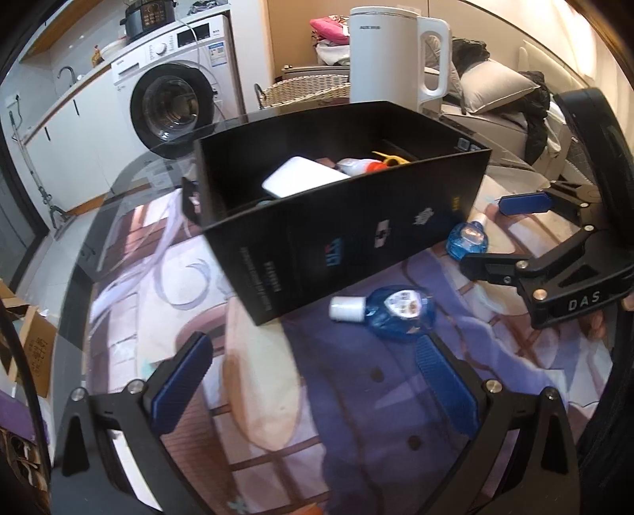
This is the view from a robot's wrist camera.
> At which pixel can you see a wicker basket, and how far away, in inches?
(305, 89), 36 inches
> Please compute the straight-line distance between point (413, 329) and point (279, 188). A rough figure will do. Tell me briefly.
The distance is about 5 inches.
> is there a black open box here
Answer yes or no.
Yes.
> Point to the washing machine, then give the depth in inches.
(174, 91), 32 inches
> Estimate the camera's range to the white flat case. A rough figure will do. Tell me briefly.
Roughly 7 inches from the viewpoint.
